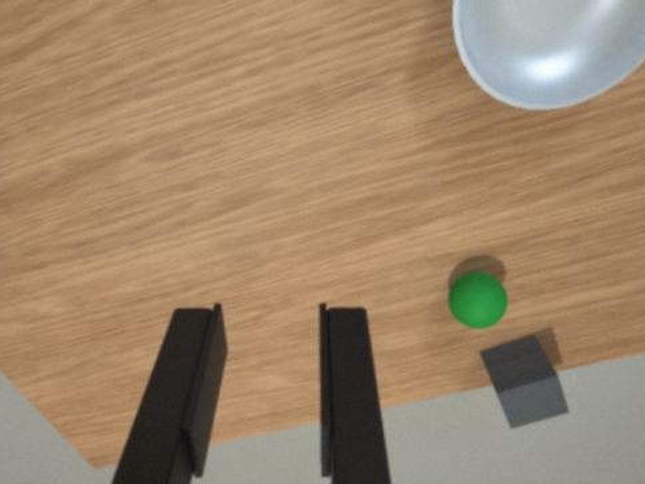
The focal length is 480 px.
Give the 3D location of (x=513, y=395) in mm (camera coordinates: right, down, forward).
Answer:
(152, 122, 387)

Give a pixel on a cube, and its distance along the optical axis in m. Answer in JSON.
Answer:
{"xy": [524, 382], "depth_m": 0.385}

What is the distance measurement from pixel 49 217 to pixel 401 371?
31.6cm

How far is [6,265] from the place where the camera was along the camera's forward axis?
1.201 ft

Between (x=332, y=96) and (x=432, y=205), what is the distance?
4.19 inches

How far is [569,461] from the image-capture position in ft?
6.450

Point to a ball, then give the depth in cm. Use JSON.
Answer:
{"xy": [477, 300], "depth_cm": 34.7}

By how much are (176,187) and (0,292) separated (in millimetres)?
180

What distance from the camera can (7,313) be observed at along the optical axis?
392 mm

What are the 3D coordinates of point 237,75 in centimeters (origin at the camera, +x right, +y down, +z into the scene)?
(-5.3, -10.2, 29.6)

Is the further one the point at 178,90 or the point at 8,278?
the point at 8,278

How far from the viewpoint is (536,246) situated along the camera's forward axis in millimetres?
369

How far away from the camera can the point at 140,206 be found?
13.47 inches

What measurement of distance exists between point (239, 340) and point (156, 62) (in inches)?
9.13

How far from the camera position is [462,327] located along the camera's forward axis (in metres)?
0.411

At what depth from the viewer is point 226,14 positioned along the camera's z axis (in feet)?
0.910

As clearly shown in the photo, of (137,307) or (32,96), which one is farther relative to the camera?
(137,307)

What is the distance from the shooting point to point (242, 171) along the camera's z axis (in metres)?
0.330
